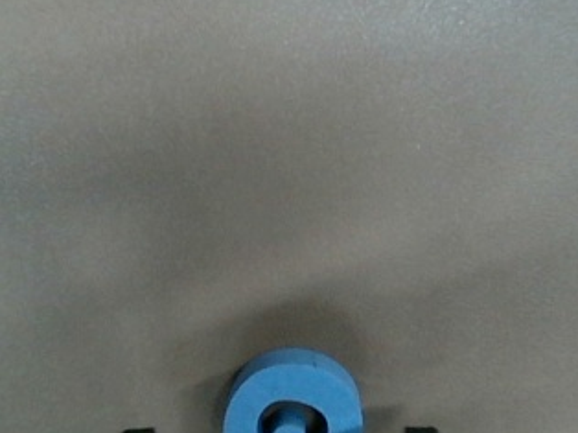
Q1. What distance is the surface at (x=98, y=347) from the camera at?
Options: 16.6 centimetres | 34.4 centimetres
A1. 16.6 centimetres

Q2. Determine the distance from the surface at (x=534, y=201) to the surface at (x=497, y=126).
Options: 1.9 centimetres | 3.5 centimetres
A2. 1.9 centimetres

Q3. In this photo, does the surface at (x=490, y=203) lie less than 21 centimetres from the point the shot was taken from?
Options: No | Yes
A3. Yes

